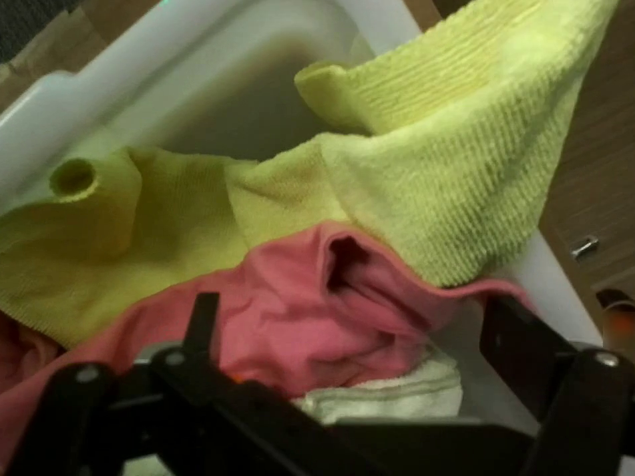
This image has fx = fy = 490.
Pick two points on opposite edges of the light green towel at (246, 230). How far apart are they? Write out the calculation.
True size ≈ 21.7 cm
Edges: (20, 321), (575, 100)
Apparent size = √((575 − 20)² + (321 − 100)²) = 597 px
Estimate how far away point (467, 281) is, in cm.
15.6
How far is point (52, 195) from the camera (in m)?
0.186
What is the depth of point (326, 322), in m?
0.208
